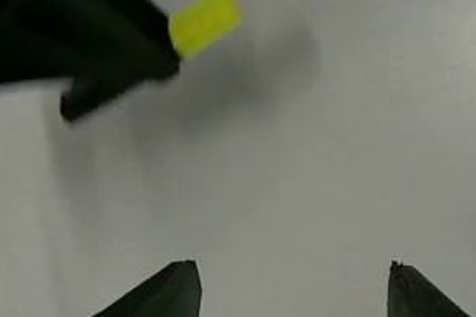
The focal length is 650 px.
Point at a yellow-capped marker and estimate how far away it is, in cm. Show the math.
Location: (213, 17)
Edge pixels: (172, 41), (238, 2)
Apparent size = √((238 − 172)² + (41 − 2)²) = 77 px
Real size ≈ 3.6 cm
Depth = focal length × real size ÷ apparent size = 650 × 3.6 ÷ 77 = 30.4 cm
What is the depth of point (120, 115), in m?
0.432
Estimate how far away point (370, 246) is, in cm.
36.5
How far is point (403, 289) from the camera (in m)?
0.127
